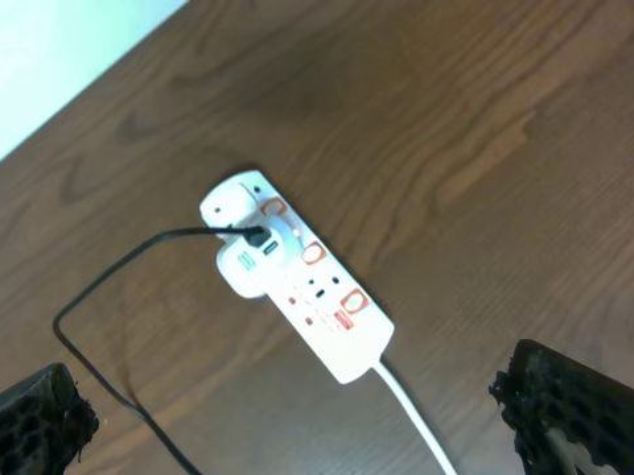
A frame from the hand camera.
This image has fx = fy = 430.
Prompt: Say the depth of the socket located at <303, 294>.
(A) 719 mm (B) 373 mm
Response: B

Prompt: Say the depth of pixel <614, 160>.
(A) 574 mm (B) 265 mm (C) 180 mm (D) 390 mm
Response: D

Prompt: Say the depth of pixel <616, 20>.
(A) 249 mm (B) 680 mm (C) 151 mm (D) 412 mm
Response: D

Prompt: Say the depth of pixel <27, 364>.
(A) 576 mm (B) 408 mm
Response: B

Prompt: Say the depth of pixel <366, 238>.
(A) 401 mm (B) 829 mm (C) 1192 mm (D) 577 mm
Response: A

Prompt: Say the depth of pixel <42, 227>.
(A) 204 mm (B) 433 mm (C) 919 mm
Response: B

